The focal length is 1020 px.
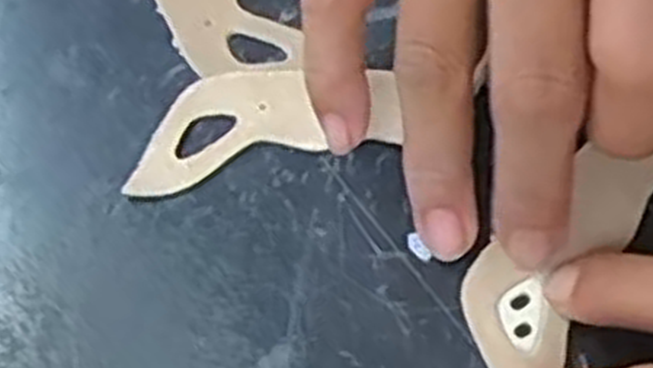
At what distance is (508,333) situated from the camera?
240mm

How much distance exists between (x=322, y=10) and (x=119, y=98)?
0.257 ft

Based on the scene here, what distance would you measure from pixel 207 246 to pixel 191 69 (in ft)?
0.180

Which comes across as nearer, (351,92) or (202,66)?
(351,92)

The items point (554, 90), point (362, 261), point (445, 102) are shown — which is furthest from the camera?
point (362, 261)

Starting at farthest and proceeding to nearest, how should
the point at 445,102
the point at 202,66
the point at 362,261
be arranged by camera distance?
1. the point at 202,66
2. the point at 362,261
3. the point at 445,102

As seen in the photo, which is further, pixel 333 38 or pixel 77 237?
pixel 77 237

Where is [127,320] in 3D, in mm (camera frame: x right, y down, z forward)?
(-49, 33, 249)

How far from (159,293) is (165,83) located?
6.1 cm

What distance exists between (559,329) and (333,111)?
0.073 metres

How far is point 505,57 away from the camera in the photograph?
8.27 inches

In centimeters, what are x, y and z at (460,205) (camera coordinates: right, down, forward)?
(3.2, 0.5, 24.1)

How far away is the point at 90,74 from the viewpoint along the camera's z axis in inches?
11.07

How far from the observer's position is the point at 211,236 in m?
0.258

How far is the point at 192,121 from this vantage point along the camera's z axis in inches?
10.69

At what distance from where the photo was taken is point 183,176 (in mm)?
264

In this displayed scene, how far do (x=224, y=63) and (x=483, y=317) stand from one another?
99 mm

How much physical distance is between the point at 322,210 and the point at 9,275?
8.1 centimetres

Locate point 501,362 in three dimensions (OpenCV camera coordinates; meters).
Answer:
(0.040, 0.041, 0.236)

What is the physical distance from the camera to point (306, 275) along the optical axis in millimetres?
252

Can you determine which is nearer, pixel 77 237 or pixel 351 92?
pixel 351 92

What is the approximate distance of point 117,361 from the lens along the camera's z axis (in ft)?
0.800

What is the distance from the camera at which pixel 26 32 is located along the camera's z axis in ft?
0.946
